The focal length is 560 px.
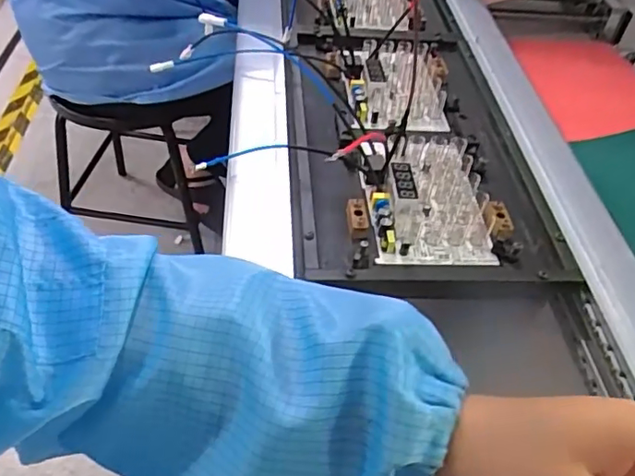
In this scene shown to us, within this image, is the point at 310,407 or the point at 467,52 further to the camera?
the point at 467,52

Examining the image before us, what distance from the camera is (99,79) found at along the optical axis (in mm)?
933

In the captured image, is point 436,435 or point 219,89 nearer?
point 436,435

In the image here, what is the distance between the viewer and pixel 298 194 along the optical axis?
1.473 feet

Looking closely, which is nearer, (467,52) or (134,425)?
(134,425)

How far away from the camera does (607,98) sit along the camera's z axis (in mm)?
740

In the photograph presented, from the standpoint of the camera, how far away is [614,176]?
523 mm

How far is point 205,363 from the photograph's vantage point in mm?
254

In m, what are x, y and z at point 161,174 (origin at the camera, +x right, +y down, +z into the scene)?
(-0.337, -0.137, 1.206)

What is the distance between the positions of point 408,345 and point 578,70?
68.0 centimetres

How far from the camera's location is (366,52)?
1.888 feet

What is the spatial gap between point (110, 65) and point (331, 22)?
0.477 meters

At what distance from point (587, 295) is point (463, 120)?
0.197 m

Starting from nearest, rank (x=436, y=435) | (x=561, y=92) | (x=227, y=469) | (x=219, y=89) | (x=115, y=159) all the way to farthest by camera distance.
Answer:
1. (x=436, y=435)
2. (x=227, y=469)
3. (x=561, y=92)
4. (x=219, y=89)
5. (x=115, y=159)

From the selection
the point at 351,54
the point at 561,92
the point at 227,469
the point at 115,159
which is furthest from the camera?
the point at 115,159

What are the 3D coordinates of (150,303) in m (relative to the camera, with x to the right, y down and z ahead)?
(-0.080, 0.031, 0.268)

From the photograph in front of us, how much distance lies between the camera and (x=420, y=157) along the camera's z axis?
0.479 meters

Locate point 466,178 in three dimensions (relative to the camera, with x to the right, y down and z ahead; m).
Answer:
(0.119, -0.048, 0.443)

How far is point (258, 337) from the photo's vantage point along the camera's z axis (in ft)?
0.837

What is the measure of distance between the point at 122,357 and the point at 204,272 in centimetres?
6.2

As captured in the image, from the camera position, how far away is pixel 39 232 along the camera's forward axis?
11.30 inches

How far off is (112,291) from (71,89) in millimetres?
828

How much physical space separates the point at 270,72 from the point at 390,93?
122 millimetres
